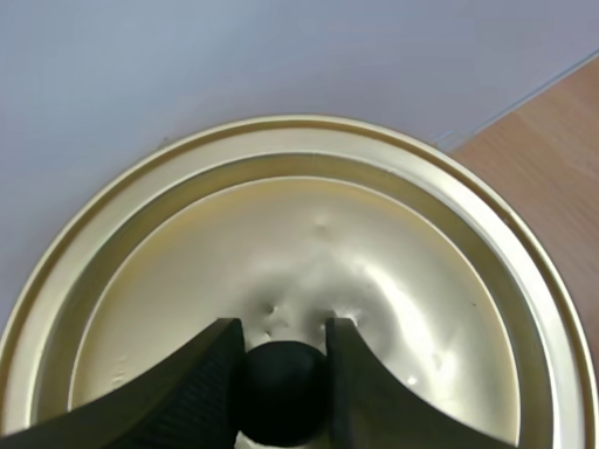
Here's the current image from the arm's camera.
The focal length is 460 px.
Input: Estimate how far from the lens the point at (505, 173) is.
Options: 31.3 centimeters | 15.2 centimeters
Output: 31.3 centimeters
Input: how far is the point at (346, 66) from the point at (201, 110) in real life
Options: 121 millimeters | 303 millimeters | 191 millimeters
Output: 121 millimeters
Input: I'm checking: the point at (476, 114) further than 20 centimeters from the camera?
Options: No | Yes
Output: Yes
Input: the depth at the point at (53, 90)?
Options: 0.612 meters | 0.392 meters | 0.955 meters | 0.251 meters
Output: 0.392 meters
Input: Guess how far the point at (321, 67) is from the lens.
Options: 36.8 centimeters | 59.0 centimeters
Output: 36.8 centimeters
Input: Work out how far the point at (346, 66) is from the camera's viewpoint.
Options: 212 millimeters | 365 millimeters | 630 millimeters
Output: 365 millimeters
